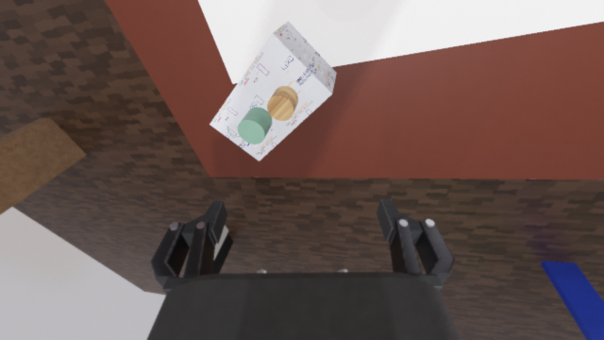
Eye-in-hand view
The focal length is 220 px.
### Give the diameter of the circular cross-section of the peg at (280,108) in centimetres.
Around 2.7 cm

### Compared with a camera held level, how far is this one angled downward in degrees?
Around 46°

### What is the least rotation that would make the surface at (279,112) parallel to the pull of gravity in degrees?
Around 90°

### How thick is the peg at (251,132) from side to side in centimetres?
Around 3.0 cm

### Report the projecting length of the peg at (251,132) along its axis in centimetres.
Around 2.9 cm

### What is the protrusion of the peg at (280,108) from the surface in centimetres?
Around 2.4 cm

